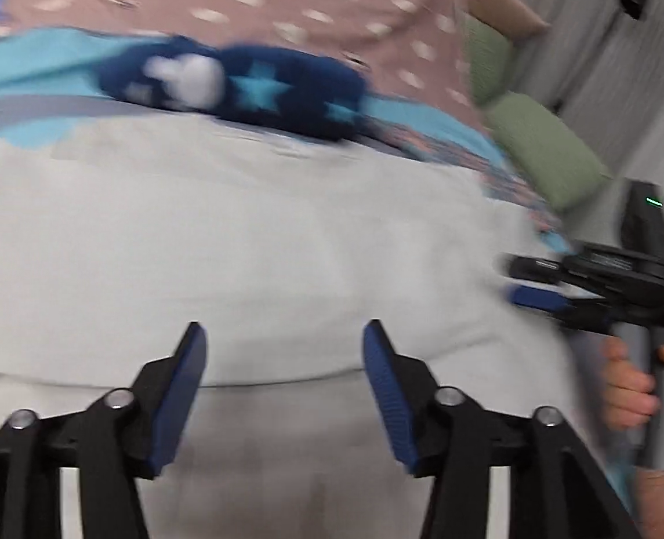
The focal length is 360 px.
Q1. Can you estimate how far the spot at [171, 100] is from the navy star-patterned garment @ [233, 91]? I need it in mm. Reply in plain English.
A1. ~82 mm

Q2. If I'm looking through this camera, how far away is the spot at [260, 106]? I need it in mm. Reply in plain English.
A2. Depth: 357 mm.

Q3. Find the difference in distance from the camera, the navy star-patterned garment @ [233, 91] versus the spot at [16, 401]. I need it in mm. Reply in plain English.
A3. The navy star-patterned garment @ [233, 91] is 245 mm farther back.

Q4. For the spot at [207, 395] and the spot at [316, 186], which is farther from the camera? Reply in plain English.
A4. Probably the spot at [316, 186].

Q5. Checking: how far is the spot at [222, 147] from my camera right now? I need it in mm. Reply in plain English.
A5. The spot at [222, 147] sits about 277 mm away.

